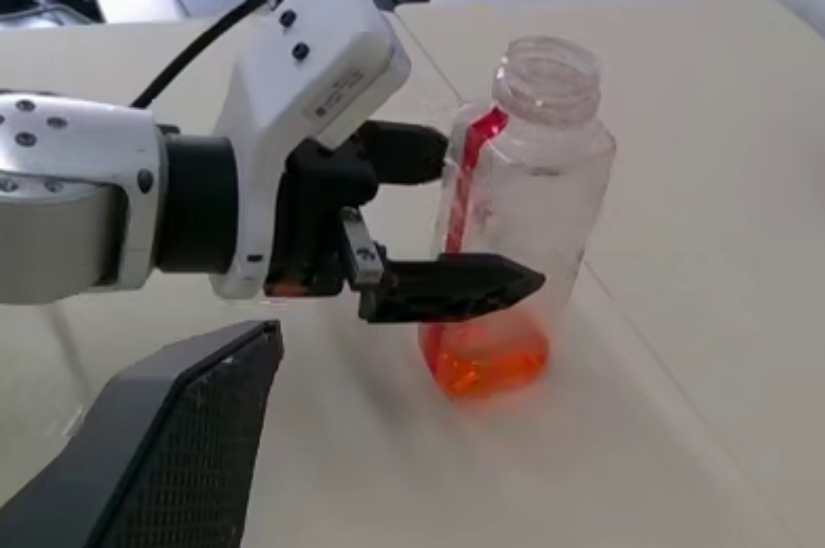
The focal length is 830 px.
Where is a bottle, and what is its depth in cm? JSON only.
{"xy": [528, 152], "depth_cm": 29.6}
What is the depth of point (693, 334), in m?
0.435
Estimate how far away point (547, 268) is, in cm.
33.3
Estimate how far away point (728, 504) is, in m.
0.357
